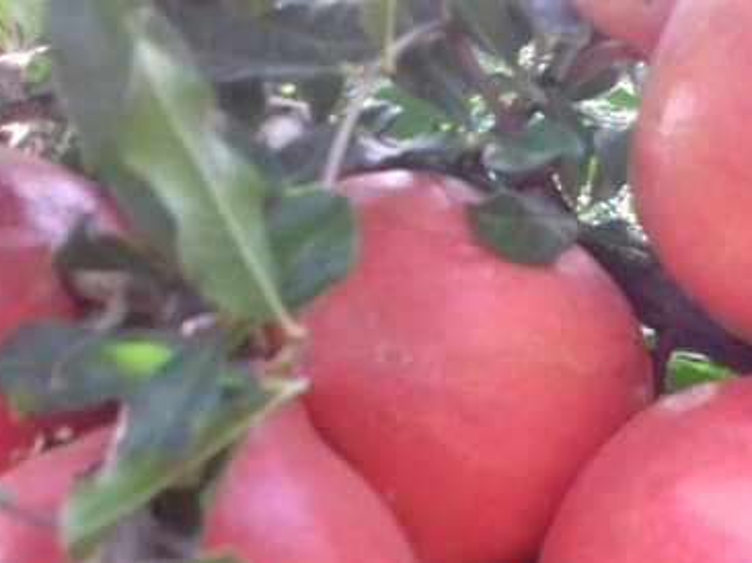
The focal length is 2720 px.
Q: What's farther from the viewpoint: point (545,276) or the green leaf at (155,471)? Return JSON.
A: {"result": "point (545,276)"}
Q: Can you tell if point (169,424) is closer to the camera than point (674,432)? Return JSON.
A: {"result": true}
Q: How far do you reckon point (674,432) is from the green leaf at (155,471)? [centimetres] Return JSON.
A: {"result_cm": 14.3}
